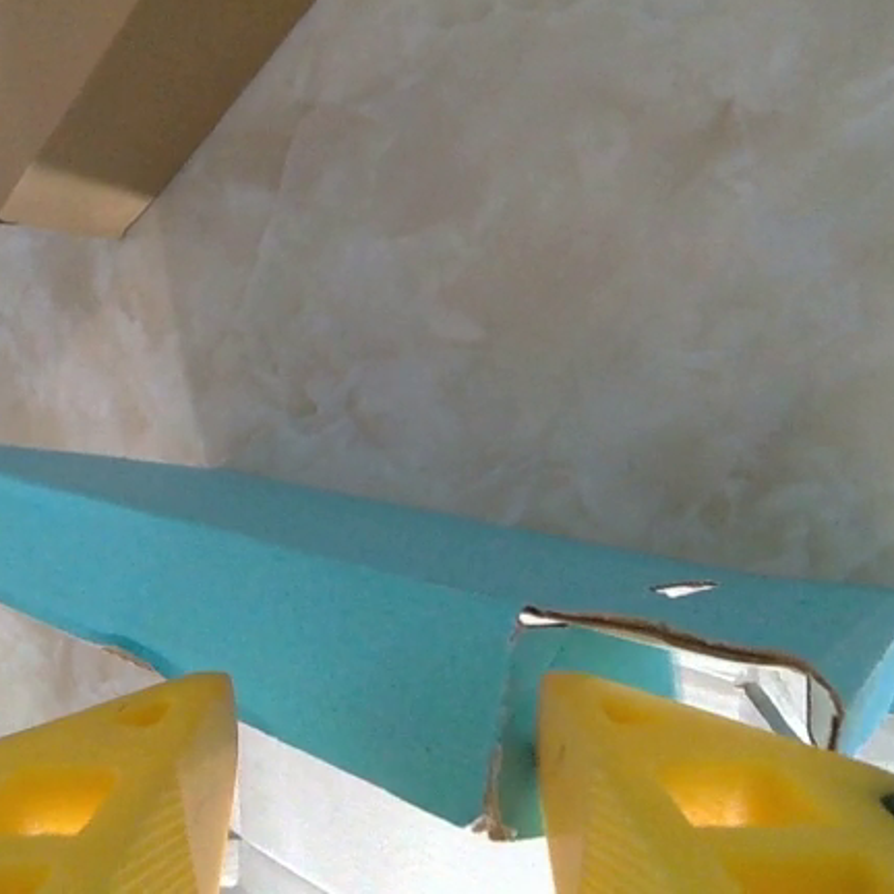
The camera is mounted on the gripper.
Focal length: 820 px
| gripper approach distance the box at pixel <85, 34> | 0.199 m |
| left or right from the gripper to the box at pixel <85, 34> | Left |
